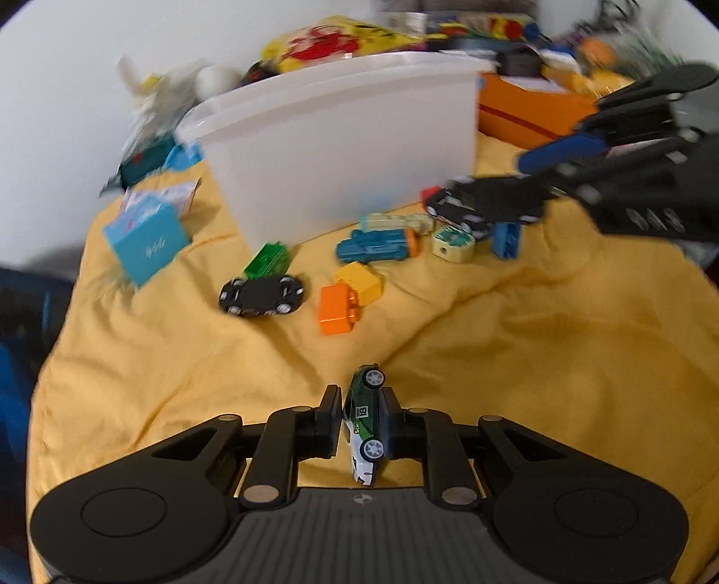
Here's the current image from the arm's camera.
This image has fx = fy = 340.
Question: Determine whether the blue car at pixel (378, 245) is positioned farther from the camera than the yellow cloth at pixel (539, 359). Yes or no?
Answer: Yes.

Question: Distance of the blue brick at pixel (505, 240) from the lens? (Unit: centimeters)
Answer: 23.1 centimeters.

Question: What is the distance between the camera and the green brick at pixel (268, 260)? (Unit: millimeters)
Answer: 261 millimeters.

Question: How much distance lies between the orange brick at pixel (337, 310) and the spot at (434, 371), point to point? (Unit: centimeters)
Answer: 7.3 centimeters.

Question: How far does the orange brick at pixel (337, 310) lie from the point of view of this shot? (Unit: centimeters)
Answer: 21.6 centimeters.

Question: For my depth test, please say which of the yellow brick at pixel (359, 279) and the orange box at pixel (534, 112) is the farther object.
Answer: The orange box.

